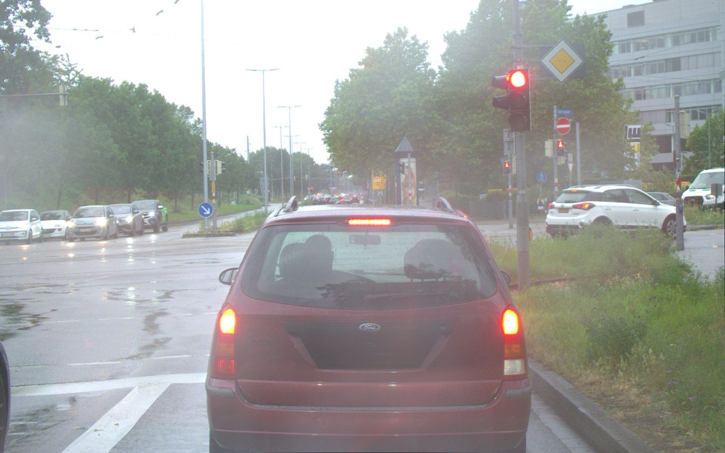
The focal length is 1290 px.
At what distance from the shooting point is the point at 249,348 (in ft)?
19.9

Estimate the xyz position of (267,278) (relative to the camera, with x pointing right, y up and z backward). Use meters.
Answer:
(-0.44, -0.27, -6.14)

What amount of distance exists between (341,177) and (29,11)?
210 ft

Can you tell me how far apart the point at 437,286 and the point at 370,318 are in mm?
348

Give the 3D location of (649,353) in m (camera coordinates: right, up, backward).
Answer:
(2.06, -0.93, -9.19)

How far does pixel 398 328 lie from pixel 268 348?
2.03 ft

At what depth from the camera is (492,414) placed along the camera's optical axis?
6.16 m

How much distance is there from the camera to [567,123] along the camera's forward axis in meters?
44.7

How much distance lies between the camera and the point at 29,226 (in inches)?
2112

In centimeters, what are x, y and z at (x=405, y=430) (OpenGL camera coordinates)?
(21, -96, -602)

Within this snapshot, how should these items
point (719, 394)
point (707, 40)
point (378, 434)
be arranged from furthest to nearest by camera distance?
point (719, 394) → point (707, 40) → point (378, 434)

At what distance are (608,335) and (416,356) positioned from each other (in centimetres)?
413

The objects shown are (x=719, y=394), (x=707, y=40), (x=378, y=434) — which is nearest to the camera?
(x=378, y=434)

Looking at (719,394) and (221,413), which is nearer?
(221,413)

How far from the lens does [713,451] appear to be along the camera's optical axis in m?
6.99

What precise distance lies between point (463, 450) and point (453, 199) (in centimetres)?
119

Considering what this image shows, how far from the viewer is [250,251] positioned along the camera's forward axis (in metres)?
6.24

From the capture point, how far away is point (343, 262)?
617cm

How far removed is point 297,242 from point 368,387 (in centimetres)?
76

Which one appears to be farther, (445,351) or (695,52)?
(695,52)

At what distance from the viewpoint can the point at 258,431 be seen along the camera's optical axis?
6032mm

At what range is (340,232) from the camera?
6.29 meters

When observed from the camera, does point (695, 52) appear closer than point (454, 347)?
No
